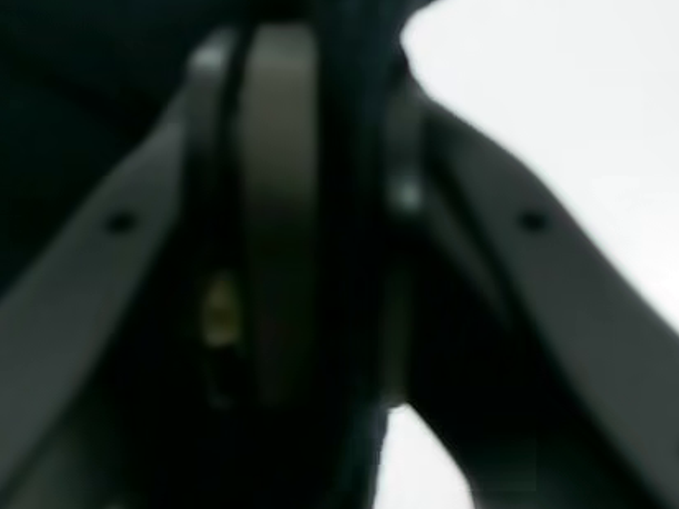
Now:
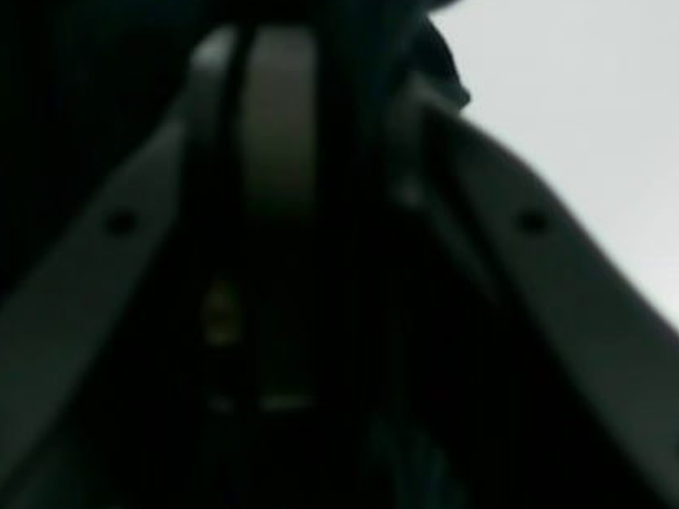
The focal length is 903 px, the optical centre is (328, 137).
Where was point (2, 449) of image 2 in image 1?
on the gripper
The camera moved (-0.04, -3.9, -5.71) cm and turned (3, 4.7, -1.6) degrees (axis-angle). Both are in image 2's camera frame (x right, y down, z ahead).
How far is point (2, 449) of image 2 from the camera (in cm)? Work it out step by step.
Match in image 1: it moves with the camera, so can't triangulate
Depth ≈ 6.0 cm
